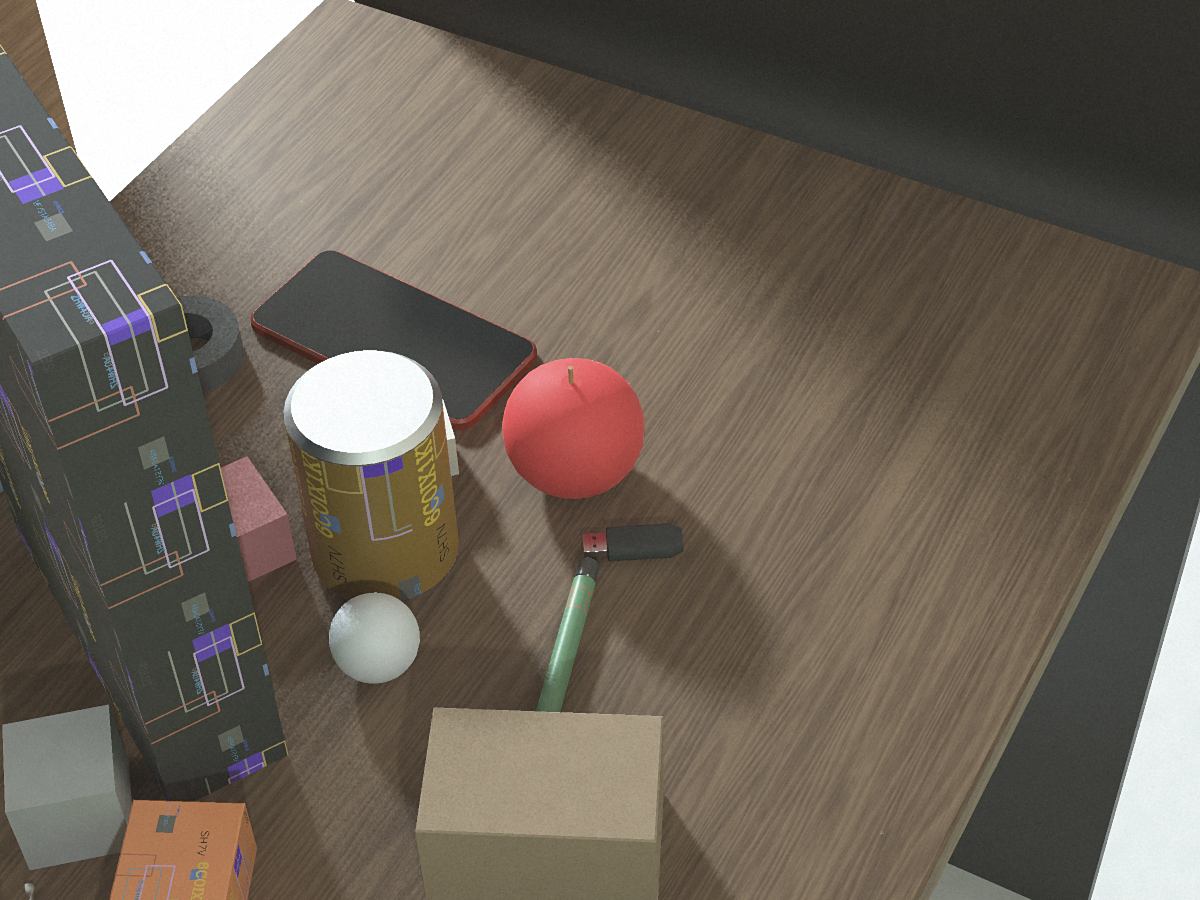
the depth at the can at 373,474?
A. 1.381 m B. 0.663 m C. 0.460 m D. 0.957 m
D
How far away does the phone at 397,322 sit from the point where this was shot?
A. 1.949 m B. 1.156 m C. 0.686 m D. 3.286 m
B
Is it the block at 66,786 or the surface at 330,347 that's closer to the camera?
A. the block at 66,786 B. the surface at 330,347
A
What's the as-the-crow-flies distance from the block at 66,786 to the phone at 397,322?
A. 0.813 m B. 1.239 m C. 0.533 m D. 0.350 m
D
what is distance of the surface at 18,745 to the camera
A. 0.923 m B. 1.660 m
A
